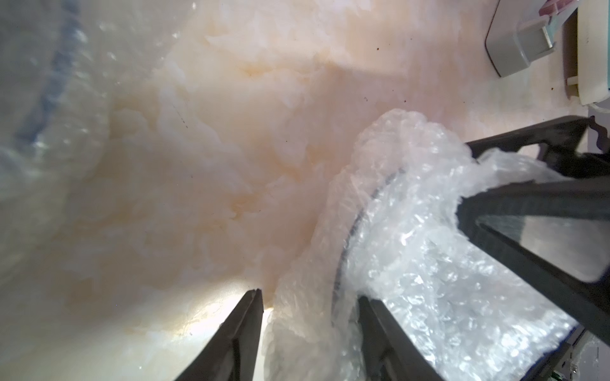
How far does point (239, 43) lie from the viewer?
4.57 inches

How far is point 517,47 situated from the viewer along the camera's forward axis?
0.218 m

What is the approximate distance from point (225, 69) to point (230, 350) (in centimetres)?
11.7

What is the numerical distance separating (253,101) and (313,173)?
0.054m

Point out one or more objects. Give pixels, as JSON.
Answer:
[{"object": "wrapped bowl", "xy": [349, 231]}]

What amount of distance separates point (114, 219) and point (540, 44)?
14.50 inches

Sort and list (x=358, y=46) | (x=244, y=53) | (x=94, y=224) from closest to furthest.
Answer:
1. (x=94, y=224)
2. (x=244, y=53)
3. (x=358, y=46)

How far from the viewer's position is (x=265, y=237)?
126 mm

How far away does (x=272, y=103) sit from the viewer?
12.5 cm

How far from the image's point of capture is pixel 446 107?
0.202m

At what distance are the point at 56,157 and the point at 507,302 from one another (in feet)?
0.721

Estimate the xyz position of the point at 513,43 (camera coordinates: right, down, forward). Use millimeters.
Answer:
(211, -136, 217)

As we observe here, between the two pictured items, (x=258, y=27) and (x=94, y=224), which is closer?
(x=94, y=224)

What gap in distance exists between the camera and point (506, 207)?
0.093 metres

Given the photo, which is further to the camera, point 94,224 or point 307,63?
point 307,63

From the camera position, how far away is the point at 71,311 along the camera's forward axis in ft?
0.293

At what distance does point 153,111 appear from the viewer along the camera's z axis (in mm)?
100

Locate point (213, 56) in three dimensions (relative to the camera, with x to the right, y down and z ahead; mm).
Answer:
(-49, -62, 111)
